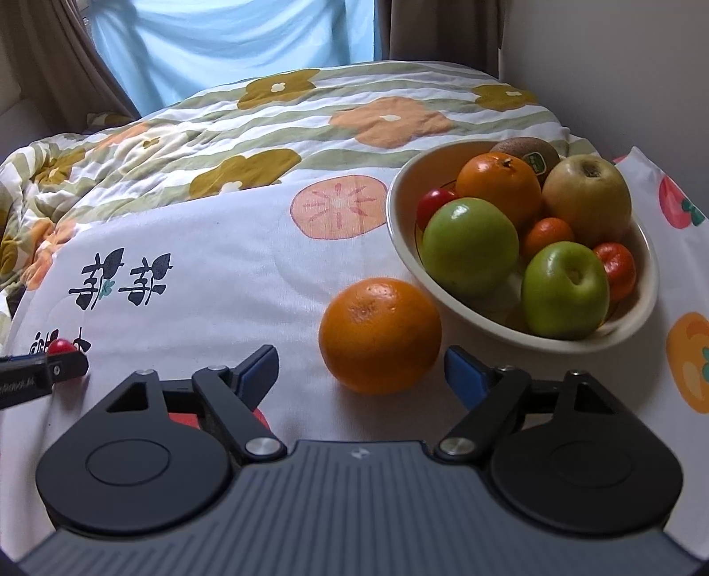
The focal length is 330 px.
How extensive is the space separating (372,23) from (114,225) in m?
1.387

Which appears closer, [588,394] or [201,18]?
[588,394]

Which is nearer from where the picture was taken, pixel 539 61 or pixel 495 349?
pixel 495 349

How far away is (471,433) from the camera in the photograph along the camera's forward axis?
6.1cm

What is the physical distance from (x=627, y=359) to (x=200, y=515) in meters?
0.228

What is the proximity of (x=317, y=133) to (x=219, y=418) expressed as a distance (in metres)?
0.734

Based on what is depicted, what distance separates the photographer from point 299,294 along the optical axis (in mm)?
207

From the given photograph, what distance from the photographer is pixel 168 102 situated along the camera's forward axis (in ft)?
4.030

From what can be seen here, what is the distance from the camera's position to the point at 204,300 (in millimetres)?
209

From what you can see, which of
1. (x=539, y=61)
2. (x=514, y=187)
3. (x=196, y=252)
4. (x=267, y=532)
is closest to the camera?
(x=267, y=532)

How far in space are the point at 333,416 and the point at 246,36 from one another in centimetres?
152.5

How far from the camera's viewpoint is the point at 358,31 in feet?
3.842

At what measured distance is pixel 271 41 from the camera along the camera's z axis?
1141mm

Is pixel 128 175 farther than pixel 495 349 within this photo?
Yes

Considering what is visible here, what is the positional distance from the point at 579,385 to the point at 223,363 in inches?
6.99

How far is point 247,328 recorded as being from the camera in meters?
0.193

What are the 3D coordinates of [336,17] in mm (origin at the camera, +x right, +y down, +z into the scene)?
(-95, -1112, 1111)

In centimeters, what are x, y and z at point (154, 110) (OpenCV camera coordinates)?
(-99.0, -79.5, 123.5)

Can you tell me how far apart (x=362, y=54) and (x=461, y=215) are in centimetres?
145.8

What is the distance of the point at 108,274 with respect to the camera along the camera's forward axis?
0.770 feet

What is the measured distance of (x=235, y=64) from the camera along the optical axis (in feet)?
3.876

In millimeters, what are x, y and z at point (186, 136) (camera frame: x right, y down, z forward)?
(-502, -401, 812)

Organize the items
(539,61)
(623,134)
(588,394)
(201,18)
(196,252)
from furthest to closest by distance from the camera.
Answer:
1. (201,18)
2. (539,61)
3. (623,134)
4. (196,252)
5. (588,394)
